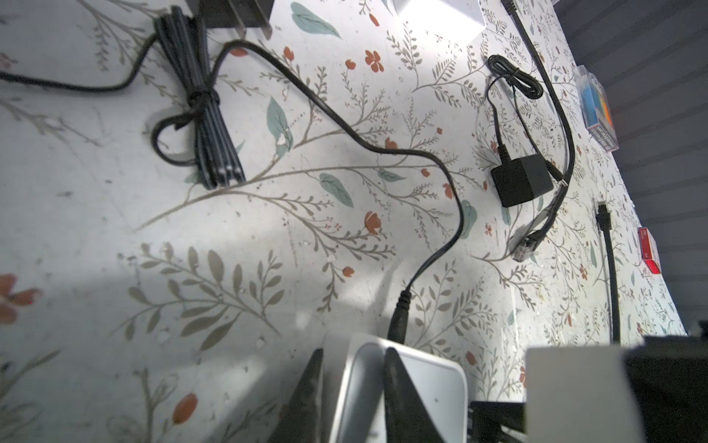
required jaw opening for the black adaptor at (522, 179): 3 centimeters.
the black adaptor at (522, 179) depth value: 21 centimeters.
the black power lead at (180, 33) depth estimate: 10 centimeters.
